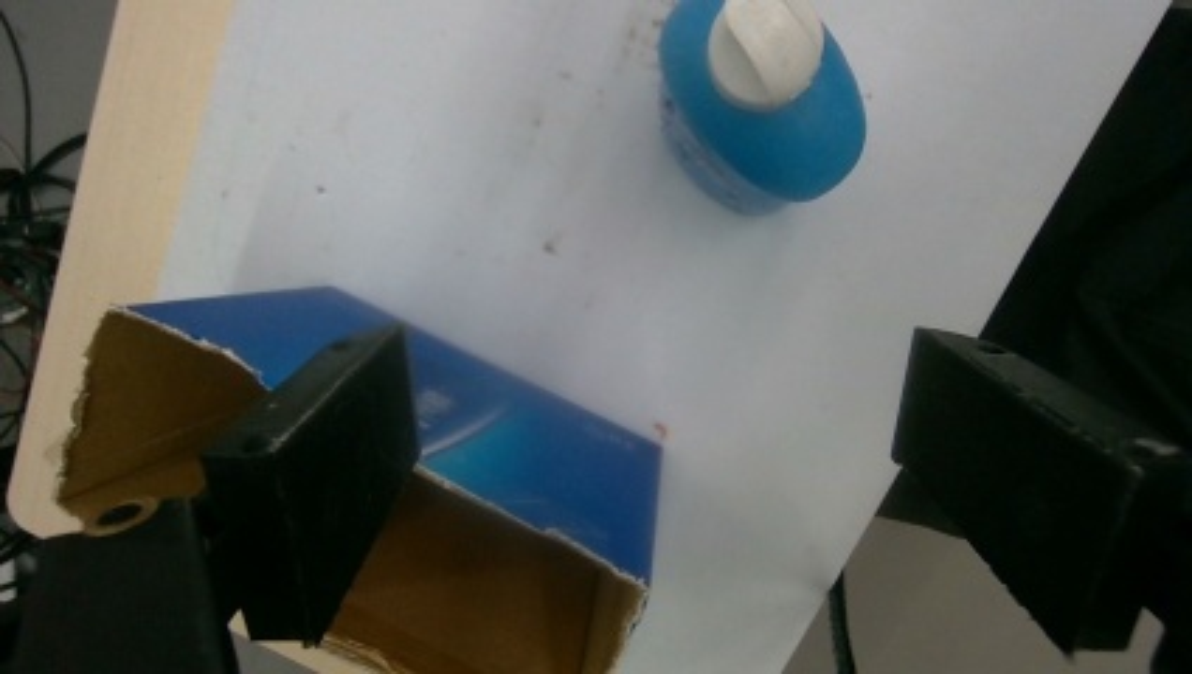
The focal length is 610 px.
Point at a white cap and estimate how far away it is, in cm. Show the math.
Pixel: (768, 32)
Edge pixels: (709, 54), (819, 54)
Size in pixels = 819 - 709 = 110 px
Real size ≈ 3.1 cm
Distance = focal length * real size / size in pixels = 610 * 3.1 / 110 = 17.2 cm
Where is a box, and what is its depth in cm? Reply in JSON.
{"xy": [501, 579], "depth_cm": 39.4}
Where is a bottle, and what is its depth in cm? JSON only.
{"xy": [763, 110], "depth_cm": 18.6}
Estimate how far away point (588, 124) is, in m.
0.367
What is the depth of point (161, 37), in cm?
39.6
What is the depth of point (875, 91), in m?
0.345
